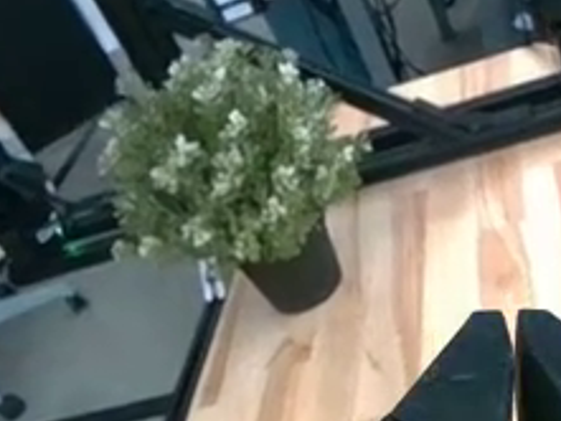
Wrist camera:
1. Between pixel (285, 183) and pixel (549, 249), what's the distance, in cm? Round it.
Approx. 21 cm
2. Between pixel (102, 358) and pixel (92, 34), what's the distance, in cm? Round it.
Approx. 165 cm
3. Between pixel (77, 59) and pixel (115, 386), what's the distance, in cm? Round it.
Approx. 175 cm
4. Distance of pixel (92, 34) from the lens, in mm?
Approx. 3544 mm
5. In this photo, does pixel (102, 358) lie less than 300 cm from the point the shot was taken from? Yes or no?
Yes
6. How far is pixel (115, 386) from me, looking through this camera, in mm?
Approx. 2221 mm
